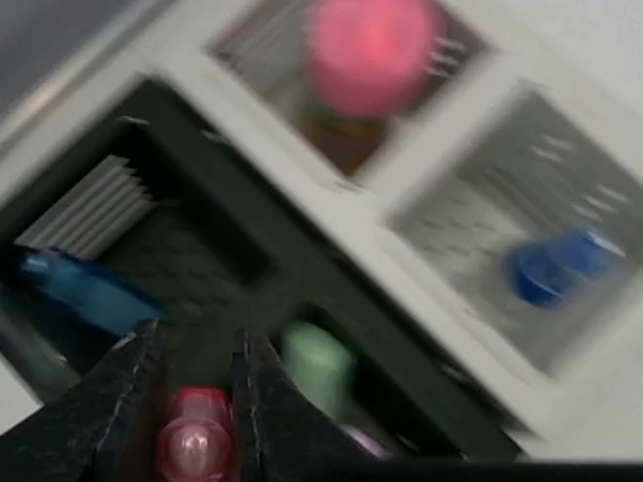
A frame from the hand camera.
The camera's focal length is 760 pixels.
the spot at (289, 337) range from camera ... 27.3 cm
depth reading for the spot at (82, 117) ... 40.7 cm
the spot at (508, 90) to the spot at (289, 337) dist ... 11.7 cm
